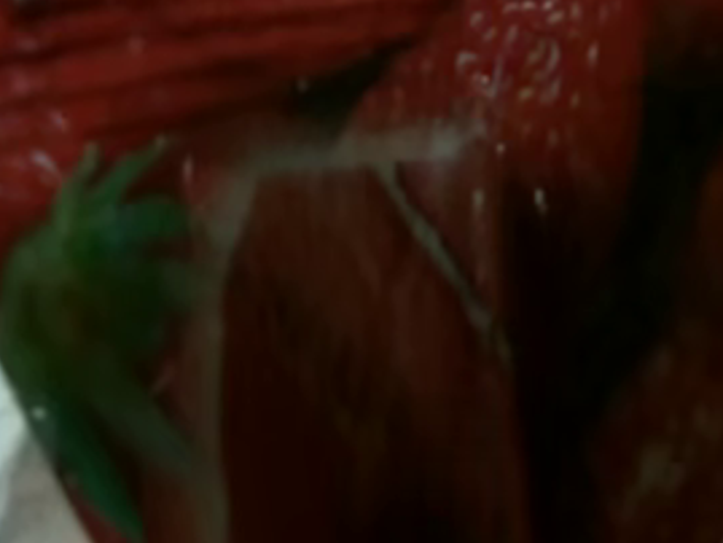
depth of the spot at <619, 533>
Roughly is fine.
Roughly 9 centimetres from the viewpoint.
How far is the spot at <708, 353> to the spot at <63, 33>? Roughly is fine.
I get 9 centimetres.
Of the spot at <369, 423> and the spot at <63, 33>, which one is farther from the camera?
The spot at <63, 33> lies farther out.
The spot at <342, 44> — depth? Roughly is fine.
That's 11 centimetres.
